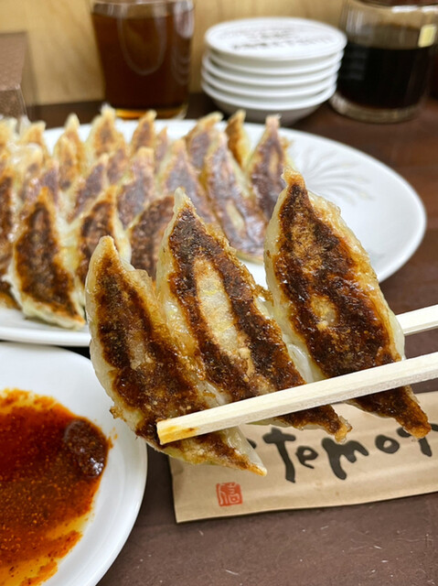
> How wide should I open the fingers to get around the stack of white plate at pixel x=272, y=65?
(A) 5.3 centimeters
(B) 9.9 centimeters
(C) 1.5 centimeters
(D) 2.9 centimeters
B
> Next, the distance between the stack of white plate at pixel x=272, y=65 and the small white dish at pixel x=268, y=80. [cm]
1.0 centimeters
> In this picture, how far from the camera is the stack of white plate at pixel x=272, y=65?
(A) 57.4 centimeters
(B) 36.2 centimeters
A
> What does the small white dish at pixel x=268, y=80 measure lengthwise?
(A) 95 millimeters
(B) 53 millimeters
A
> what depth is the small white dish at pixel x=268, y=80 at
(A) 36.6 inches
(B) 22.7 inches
B
